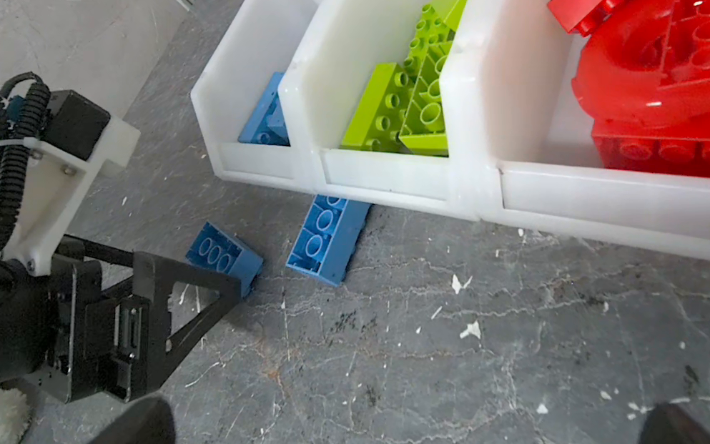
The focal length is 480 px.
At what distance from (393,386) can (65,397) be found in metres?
0.17

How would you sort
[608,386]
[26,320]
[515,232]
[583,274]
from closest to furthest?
[608,386]
[583,274]
[515,232]
[26,320]

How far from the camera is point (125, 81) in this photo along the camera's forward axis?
30.20 inches

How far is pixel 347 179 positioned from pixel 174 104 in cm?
40.1

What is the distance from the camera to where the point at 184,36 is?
690mm

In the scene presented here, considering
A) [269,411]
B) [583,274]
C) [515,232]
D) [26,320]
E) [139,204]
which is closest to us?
[583,274]

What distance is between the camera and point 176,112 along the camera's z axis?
0.58 m

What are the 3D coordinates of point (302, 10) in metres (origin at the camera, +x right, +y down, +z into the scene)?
(-0.046, -0.176, 0.413)

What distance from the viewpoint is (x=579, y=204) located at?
18.7 centimetres

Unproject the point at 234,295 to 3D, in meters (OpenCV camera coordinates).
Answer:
(-0.076, 0.042, 0.332)

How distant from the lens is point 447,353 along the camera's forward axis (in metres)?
0.24

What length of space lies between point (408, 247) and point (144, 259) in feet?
0.47

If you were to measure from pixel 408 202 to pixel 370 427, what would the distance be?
0.11 metres

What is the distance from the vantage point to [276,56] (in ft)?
1.32

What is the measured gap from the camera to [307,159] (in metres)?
0.29

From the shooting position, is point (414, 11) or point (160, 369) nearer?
point (160, 369)

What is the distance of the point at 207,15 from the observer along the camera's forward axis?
669 millimetres

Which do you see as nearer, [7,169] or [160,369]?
[7,169]

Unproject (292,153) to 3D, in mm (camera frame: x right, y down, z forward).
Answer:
(-37, -41, 300)

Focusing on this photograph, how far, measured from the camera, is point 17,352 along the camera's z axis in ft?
0.90

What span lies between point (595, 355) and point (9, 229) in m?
0.28

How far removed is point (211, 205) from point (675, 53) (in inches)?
14.64

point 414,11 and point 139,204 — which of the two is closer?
point 414,11
